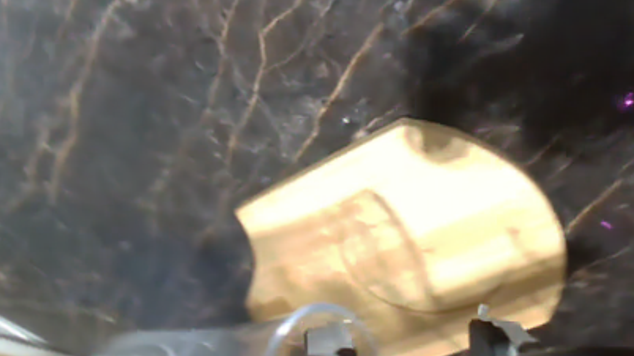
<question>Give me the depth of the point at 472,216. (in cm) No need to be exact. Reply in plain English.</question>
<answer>The point at 472,216 has a depth from the camera of 40cm.</answer>
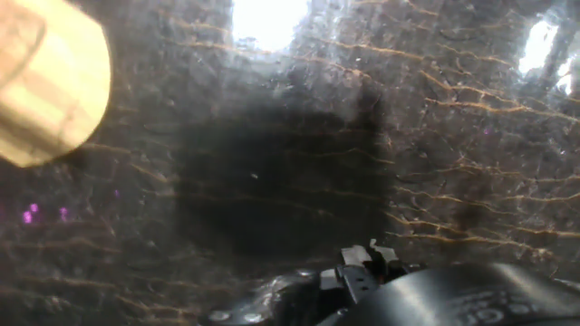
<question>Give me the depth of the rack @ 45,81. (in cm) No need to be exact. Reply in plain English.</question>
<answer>The rack @ 45,81 has a depth from the camera of 37cm.</answer>
